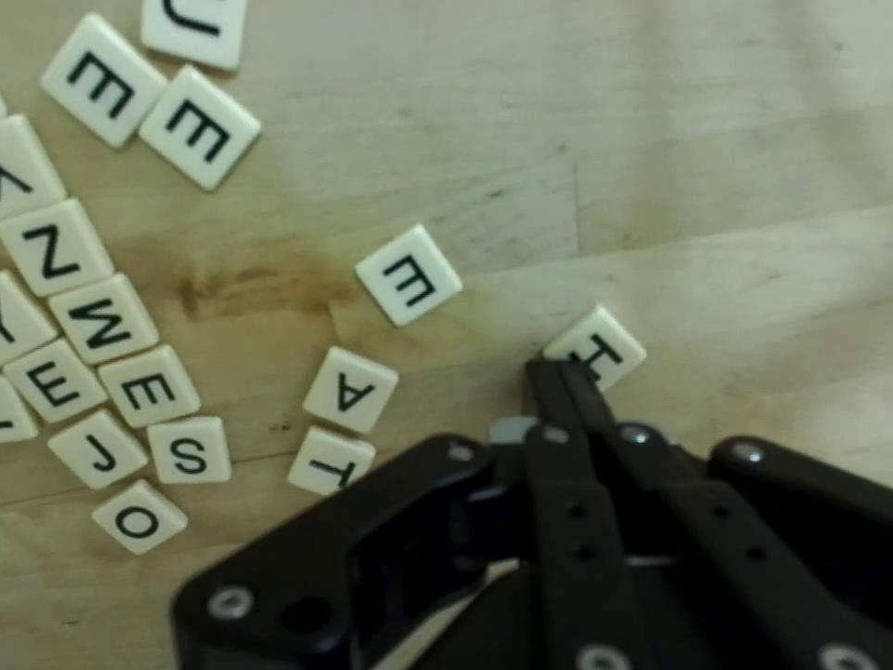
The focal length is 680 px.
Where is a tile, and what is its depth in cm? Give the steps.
Position in the image: (102, 82)
Edges: (75, 116), (132, 46)
Apparent span = √((132 - 75)² + (116 - 46)²) = 90 px
Actual span ≈ 1.9 cm
Distance = focal length × actual span / apparent span = 680 × 1.9 / 90 = 14.4 cm
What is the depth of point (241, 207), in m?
0.153
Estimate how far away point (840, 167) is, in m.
0.153
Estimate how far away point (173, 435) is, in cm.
17.6
